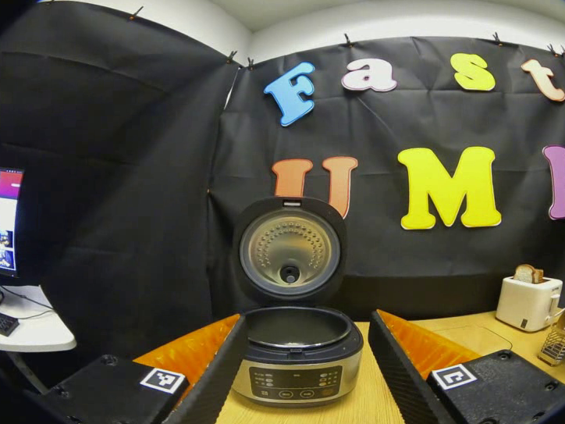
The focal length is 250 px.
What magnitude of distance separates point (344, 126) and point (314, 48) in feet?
2.185

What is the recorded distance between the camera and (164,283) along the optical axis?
804mm

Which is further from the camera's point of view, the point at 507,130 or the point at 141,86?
the point at 141,86

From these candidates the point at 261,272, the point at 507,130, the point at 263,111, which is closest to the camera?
the point at 261,272

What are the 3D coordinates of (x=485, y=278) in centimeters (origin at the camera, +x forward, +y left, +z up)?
(55.1, -62.2, -23.9)

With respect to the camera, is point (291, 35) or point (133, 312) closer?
point (133, 312)

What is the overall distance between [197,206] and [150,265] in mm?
328

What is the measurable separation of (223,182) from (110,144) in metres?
0.491

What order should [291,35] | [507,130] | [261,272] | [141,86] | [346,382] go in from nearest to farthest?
[346,382] < [261,272] < [507,130] < [141,86] < [291,35]

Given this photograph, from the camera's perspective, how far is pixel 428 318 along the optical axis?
25.19 inches

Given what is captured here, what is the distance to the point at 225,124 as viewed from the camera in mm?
1072

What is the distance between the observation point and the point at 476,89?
59.1 cm

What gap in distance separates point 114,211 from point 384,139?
3.198ft

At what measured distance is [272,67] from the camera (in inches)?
43.14

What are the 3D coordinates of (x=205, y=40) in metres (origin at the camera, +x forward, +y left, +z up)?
(1.430, 0.664, 1.524)

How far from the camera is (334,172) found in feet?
2.760

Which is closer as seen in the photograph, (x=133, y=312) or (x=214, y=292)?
(x=133, y=312)

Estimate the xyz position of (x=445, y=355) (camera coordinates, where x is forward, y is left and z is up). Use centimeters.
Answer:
(7.2, -6.8, -7.2)

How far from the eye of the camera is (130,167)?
75.8cm

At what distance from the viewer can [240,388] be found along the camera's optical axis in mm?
260

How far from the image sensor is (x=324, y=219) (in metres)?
0.433

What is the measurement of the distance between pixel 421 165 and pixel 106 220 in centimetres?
106.3

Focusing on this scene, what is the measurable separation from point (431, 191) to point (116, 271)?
42.48 inches
